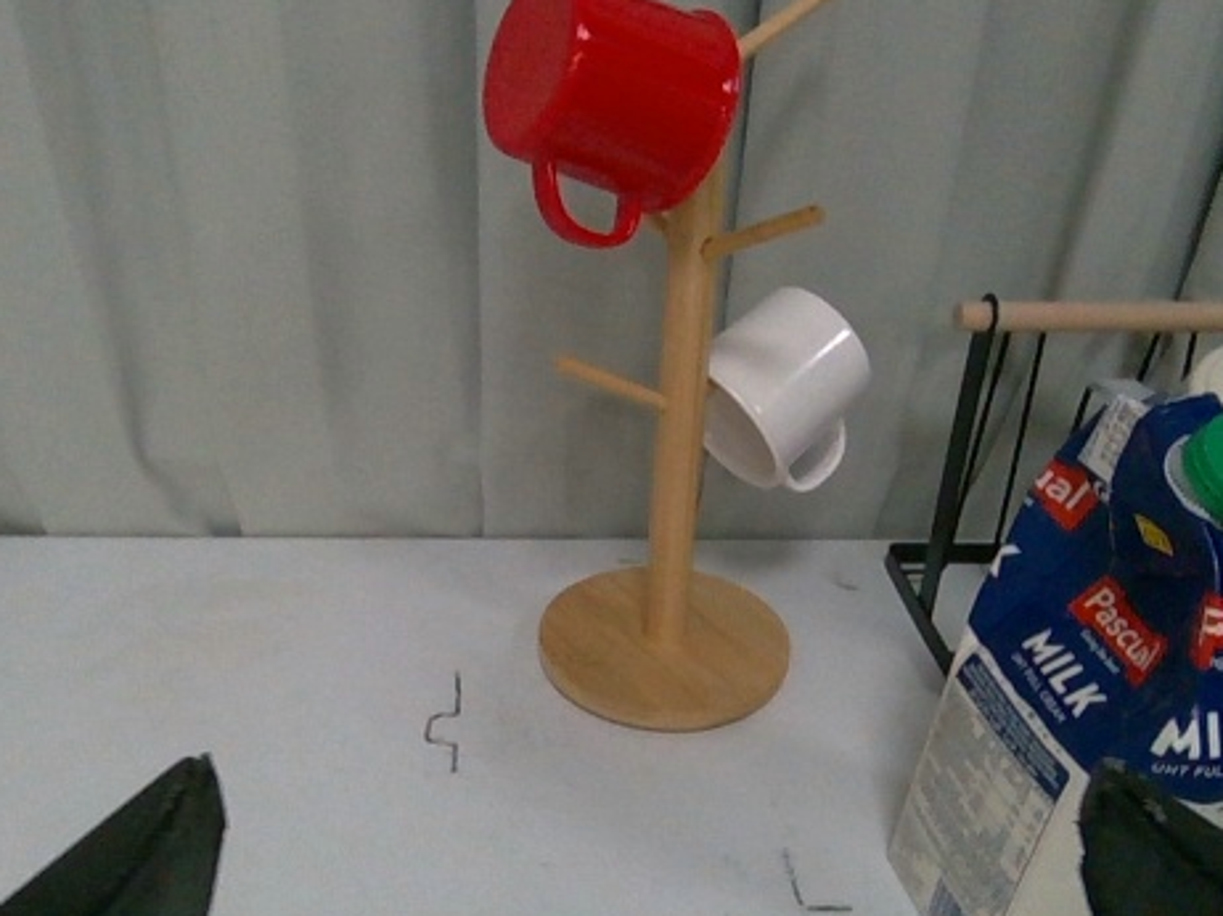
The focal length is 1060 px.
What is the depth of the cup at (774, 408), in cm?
48.5
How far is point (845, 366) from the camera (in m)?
0.474
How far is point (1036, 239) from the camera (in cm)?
52.9
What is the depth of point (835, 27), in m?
0.454
